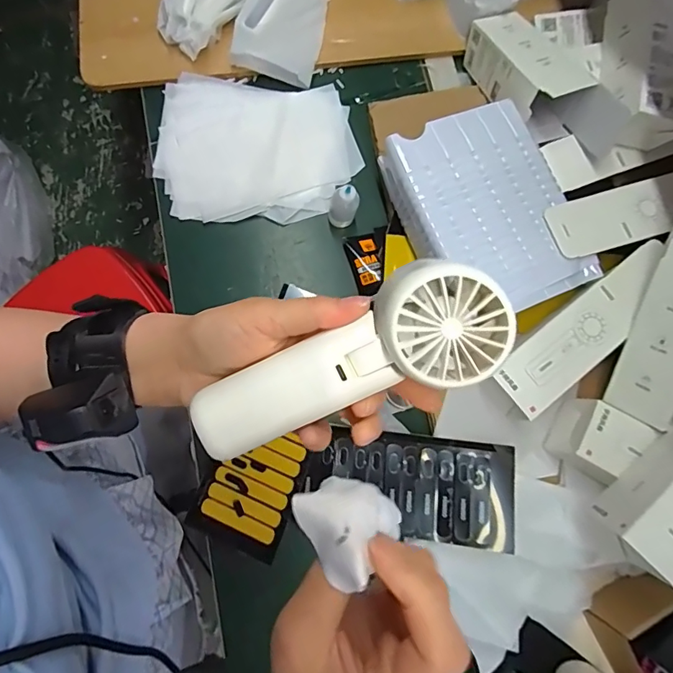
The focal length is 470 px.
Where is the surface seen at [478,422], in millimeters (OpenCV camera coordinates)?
(159, 94, 579)

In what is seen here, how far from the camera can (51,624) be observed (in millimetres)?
249

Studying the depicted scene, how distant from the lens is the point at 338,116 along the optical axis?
63.0 cm

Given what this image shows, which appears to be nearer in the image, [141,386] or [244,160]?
[141,386]

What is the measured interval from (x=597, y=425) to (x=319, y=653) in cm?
43.1

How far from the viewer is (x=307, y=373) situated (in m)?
0.23

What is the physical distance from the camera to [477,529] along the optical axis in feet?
1.86

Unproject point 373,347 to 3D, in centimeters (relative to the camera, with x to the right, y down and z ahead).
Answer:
(1.6, 0.4, 22.6)

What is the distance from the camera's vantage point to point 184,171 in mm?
603

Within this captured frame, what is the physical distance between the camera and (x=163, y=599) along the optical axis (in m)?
0.44

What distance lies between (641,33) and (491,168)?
216 millimetres

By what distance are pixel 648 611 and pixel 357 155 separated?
0.60 m

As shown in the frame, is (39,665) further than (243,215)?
No

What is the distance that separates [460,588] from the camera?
576 mm

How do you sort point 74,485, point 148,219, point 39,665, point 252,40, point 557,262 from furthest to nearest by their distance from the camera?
point 148,219, point 252,40, point 557,262, point 74,485, point 39,665

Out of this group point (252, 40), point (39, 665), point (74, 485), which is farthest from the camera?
point (252, 40)

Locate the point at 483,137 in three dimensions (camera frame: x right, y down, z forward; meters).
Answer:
(0.166, -0.230, 0.540)

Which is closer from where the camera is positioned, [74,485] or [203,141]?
[74,485]

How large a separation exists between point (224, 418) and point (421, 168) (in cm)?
40.8

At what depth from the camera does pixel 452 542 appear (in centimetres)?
56.9

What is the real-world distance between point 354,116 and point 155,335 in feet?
1.66

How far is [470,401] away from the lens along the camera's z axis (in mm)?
577

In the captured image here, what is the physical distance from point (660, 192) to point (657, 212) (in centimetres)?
3.0
